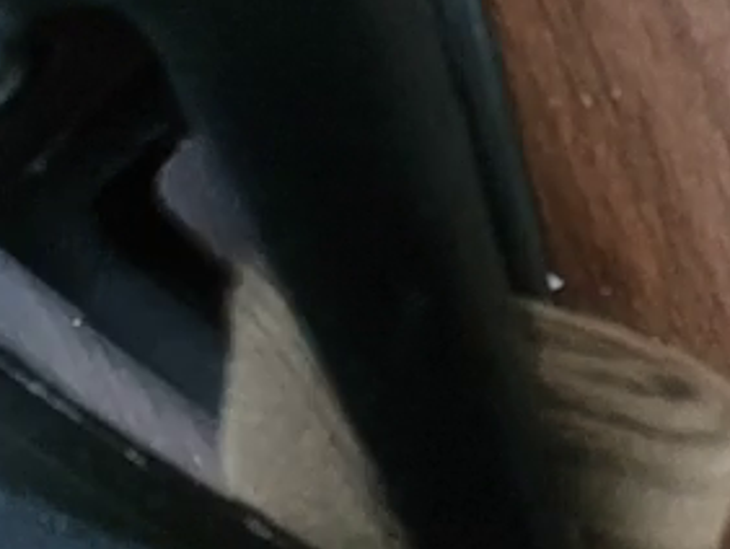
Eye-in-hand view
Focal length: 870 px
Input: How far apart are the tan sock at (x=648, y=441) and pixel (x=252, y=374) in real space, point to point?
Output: About 3.0cm, straight-line.
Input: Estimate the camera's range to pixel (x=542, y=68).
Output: Depth: 10.3cm.
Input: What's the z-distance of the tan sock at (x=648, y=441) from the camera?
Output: 6.2cm or so.
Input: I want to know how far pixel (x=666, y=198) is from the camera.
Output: Pixel (x=666, y=198) sits about 9.9cm away.
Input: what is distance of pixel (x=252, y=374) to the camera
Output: Approximately 6.5cm.
